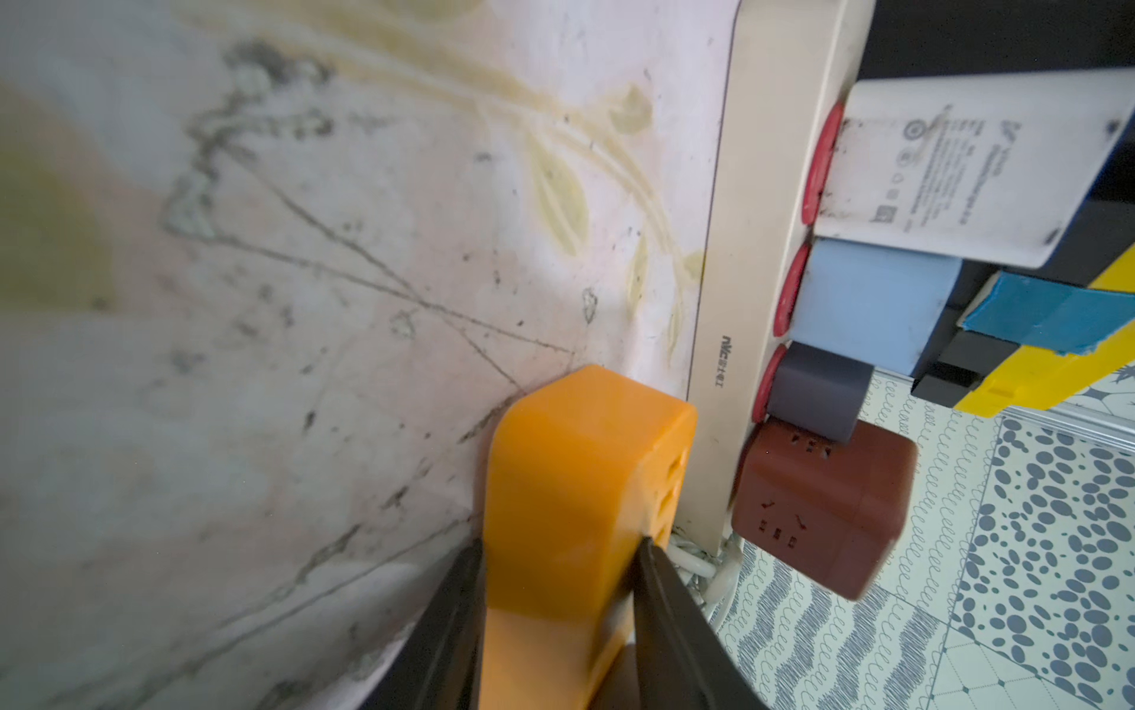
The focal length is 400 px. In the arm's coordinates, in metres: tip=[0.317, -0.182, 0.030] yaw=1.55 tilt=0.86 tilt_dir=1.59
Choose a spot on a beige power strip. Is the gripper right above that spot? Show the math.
Beige power strip: pixel (737, 247)
Going straight down, the gripper lands at: (560, 570)
Gap right in the image ≈ 0.108 m
Gap up in the image ≈ 0.053 m
Image right, in the arm's axes = (cos(yaw), sin(yaw)) = (cos(1.55), sin(1.55)) = (0.021, 1.000)
Image up, in the arm's axes = (-sin(yaw), cos(yaw)) = (-1.000, 0.021)
Move = gap right × image right + gap up × image up = 0.108 × (0.021, 1.000) + 0.053 × (-1.000, 0.021) = (-0.051, 0.109) m
New position = tip + move = (0.317, -0.182) + (-0.051, 0.109) = (0.266, -0.073) m
Distance to move = √((-0.051)² + 0.109²) = 0.120 m
Lined up (within 0.02 m)? 0.120 ≥ 0.02, so no
